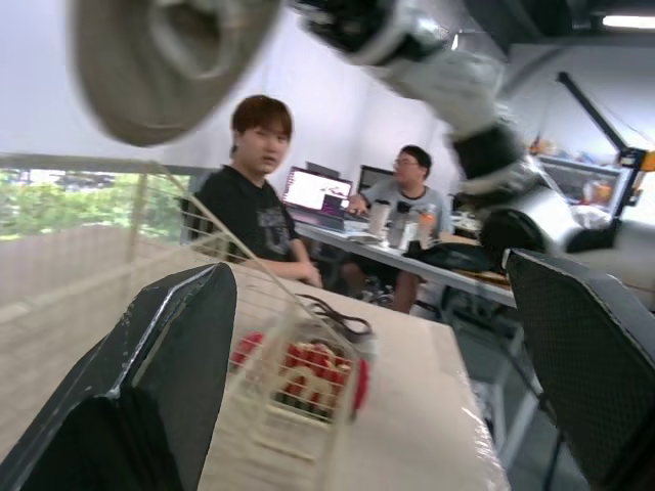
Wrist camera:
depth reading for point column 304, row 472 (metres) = 0.352
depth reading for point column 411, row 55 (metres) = 0.305
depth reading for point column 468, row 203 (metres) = 0.381
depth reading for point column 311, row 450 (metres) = 0.379
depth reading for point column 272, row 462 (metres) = 0.353
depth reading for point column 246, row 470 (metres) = 0.338
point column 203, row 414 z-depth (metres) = 0.077
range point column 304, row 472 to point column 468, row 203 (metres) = 0.281
